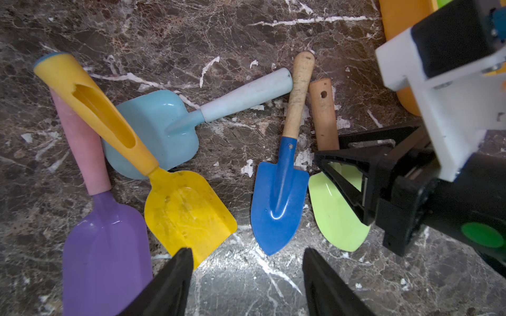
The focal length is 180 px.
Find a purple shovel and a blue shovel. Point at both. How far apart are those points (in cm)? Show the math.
Purple shovel: pixel (108, 272), depth ≈ 15.5 cm
Blue shovel: pixel (282, 182), depth ≈ 20.0 cm
Gap in the image plane ≈ 17.5 cm
Depth gap = 20.0 − 15.5 = 4.5 cm
Distance = √(gap in the image plane² + depth gap²) = √(17.5² + 4.5²) = 18.1 cm
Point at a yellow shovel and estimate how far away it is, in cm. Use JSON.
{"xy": [188, 217], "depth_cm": 18.7}
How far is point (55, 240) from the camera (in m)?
0.167
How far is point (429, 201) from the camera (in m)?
0.120
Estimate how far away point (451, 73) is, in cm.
9.4
